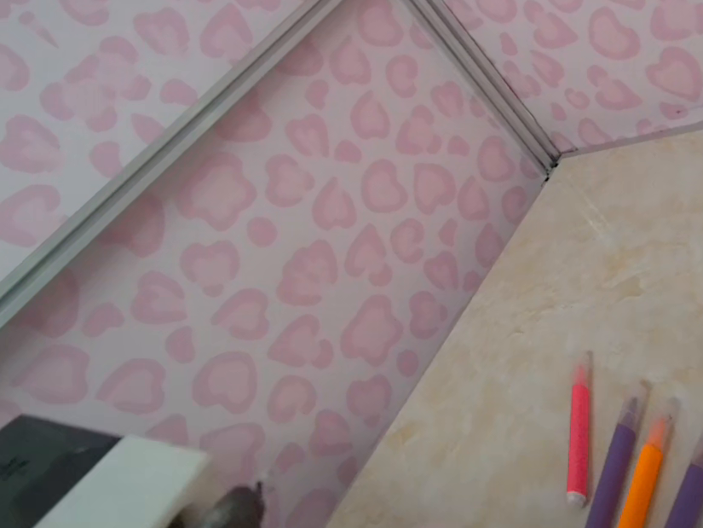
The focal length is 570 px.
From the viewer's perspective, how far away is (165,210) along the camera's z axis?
2.411 ft

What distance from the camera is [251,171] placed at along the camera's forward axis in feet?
2.504

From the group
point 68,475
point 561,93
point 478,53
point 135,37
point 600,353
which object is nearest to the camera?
point 68,475

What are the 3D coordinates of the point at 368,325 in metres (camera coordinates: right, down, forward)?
(0.031, 0.076, 0.818)

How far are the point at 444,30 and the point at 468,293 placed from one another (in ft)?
1.223

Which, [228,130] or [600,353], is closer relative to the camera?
[600,353]

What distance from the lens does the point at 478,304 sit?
744 mm

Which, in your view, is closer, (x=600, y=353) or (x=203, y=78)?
(x=600, y=353)

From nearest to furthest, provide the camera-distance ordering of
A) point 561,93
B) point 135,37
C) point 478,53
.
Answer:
point 135,37 < point 561,93 < point 478,53

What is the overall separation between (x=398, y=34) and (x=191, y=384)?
19.87 inches

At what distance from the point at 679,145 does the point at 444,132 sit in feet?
1.153

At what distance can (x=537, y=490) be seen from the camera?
47.5 cm

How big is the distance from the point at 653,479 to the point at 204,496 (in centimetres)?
35.8

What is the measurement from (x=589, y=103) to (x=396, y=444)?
491 mm

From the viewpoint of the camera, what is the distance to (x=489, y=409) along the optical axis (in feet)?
1.947

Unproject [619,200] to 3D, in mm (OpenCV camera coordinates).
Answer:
(318, -68, 629)

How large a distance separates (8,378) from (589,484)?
581mm

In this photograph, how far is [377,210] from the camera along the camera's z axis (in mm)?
816

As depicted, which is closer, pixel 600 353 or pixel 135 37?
pixel 600 353

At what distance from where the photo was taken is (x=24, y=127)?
2.268ft

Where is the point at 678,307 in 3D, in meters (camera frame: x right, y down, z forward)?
(0.286, 0.039, 0.458)

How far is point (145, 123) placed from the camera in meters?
0.725

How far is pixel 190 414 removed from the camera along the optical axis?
0.754 metres
